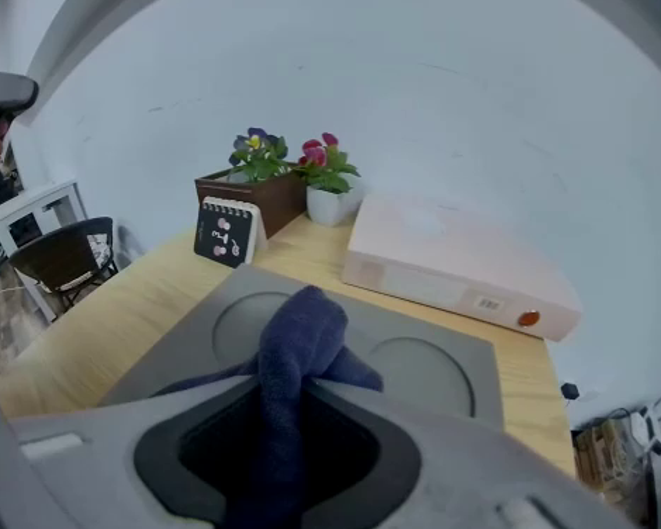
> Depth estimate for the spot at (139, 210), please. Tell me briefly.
Roughly 24.8 in.
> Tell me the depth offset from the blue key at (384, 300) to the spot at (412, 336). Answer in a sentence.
The camera can't see the blue key from here.
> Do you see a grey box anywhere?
Yes.
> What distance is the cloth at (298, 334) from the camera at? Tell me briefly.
About 3.8 in.
